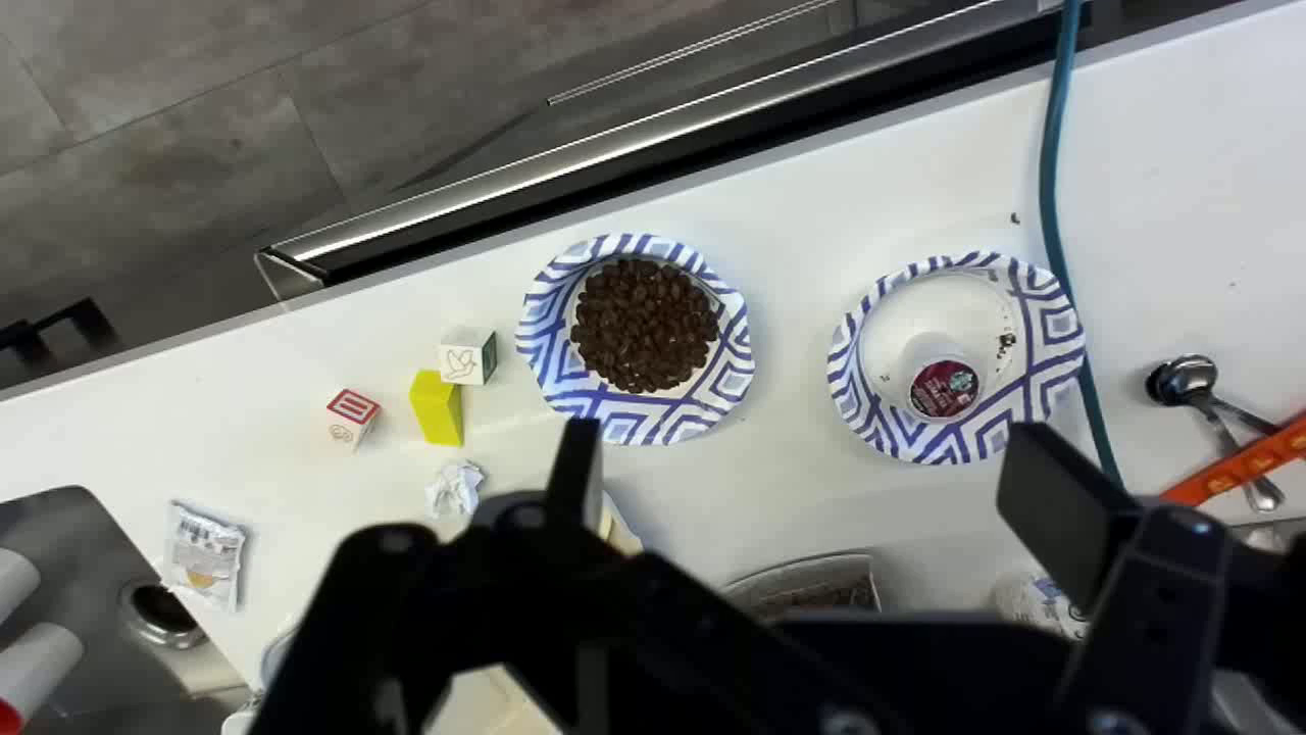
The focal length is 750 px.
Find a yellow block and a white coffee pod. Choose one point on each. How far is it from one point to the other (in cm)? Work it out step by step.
Yellow block: at (437, 410), depth ≈ 50.7 cm
White coffee pod: at (945, 388), depth ≈ 44.9 cm
Gap in the image plane ≈ 32.2 cm
Depth gap = 50.7 - 44.9 = 5.8 cm
Total distance = sqrt(gap in the image plane^2 + depth gap^2) = sqrt(32.2^2 + 5.8^2) = 32.7 cm
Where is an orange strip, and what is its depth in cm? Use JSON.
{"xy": [1240, 467], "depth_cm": 47.5}
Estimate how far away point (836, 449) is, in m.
0.505
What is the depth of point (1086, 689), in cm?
7.4
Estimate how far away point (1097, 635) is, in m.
0.085
